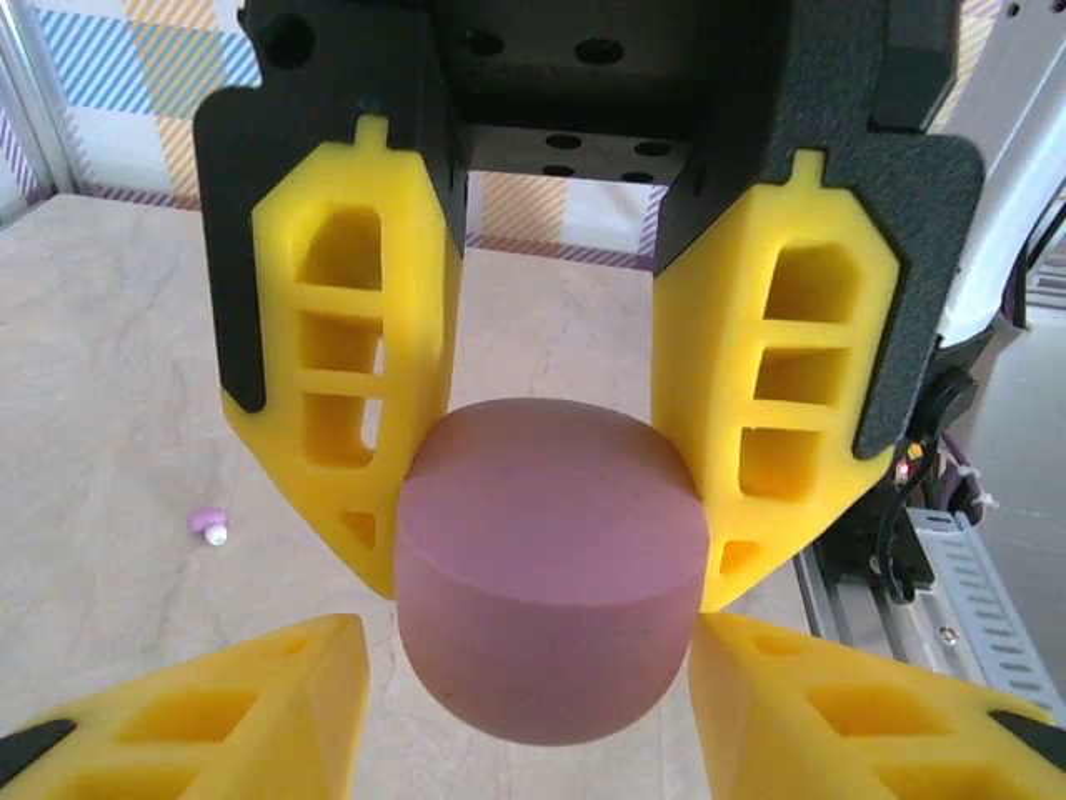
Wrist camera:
**Question:** will need to grip the single purple charging case located at x=550, y=634, how wide is it
**Answer:** 3.6 cm.

